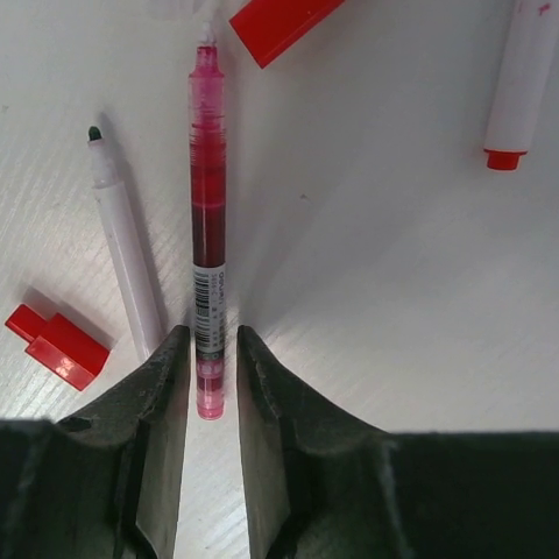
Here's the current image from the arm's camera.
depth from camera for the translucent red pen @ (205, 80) I'd estimate 10.9 cm.
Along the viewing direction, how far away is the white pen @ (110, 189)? Depth: 12.6 cm.
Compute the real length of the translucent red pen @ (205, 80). Estimated 11.9 cm.
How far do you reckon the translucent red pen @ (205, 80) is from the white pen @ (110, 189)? approx 3.9 cm
